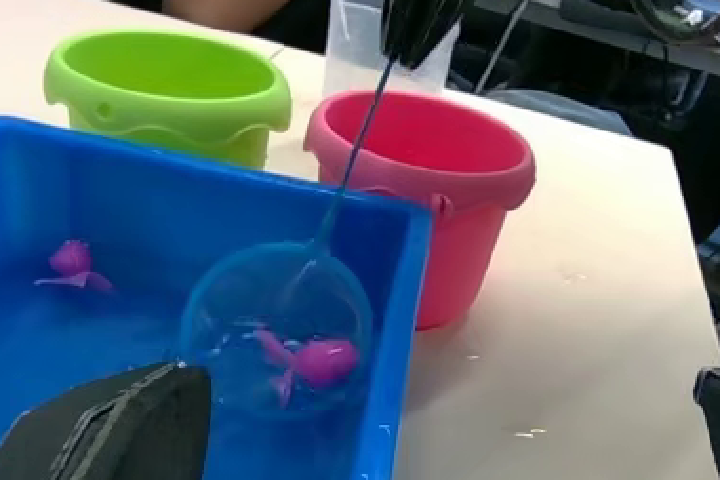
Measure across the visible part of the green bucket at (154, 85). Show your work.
True span ≈ 11.5 cm
Edge pixels: (47, 62), (289, 115)
Span in pixels = √((289 - 47)² + (115 - 62)²) = 248 px
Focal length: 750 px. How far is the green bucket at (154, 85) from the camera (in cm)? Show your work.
Depth = focal length × true span / span in pixels = 750 × 11.5 / 248 = 34.8 cm
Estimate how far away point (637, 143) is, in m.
0.71
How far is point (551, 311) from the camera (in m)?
0.44
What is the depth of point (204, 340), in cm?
31.6
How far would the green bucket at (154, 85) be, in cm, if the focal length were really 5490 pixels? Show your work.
Depth = focal length × true span / span in pixels = 5490 × 11.5 / 248 = 254.6 cm
